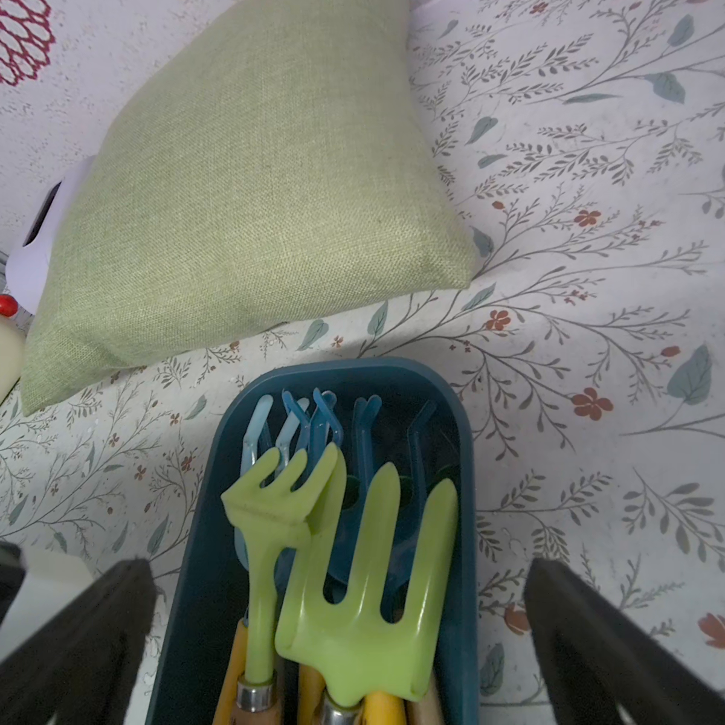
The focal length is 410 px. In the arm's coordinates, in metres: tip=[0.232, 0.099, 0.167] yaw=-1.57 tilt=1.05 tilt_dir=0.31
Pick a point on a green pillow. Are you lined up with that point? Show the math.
Green pillow: at (260, 207)
Spot straight below the gripper: (461, 593)
Gap right in the picture ≈ -0.084 m
Gap up in the picture ≈ 0.206 m
Picture right, in the arm's axes = (cos(yaw), sin(yaw)) = (cos(-1.57), sin(-1.57)) = (0.001, -1.000)
Picture up, in the arm's axes = (-sin(yaw), cos(yaw)) = (1.000, 0.001)
Move = gap right × picture right + gap up × picture up = -0.084 × (0.001, -1.000) + 0.206 × (1.000, 0.001) = (0.206, 0.084) m
New position = tip + move = (0.232, 0.099) + (0.206, 0.084) = (0.438, 0.183) m
Length of the move = √(0.206² + 0.084²) = 0.222 m
Lined up (within 0.02 m)? 0.222 ≥ 0.02, so no
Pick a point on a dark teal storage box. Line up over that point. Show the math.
Dark teal storage box: at (208, 608)
Spot straight below the gripper: (461, 593)
Gap right in the picture ≈ -0.147 m
Gap up in the picture ≈ -0.007 m
Picture right, in the arm's axes = (cos(yaw), sin(yaw)) = (cos(-1.57), sin(-1.57)) = (0.001, -1.000)
Picture up, in the arm's axes = (-sin(yaw), cos(yaw)) = (1.000, 0.001)
Move = gap right × picture right + gap up × picture up = -0.147 × (0.001, -1.000) + (-0.007) × (1.000, 0.001) = (-0.007, 0.147) m
New position = tip + move = (0.232, 0.099) + (-0.007, 0.147) = (0.225, 0.246) m
Length of the move = √((-0.007)² + 0.147²) = 0.147 m
Lined up before moving (within 0.02 m)? 0.147 ≥ 0.02, so no
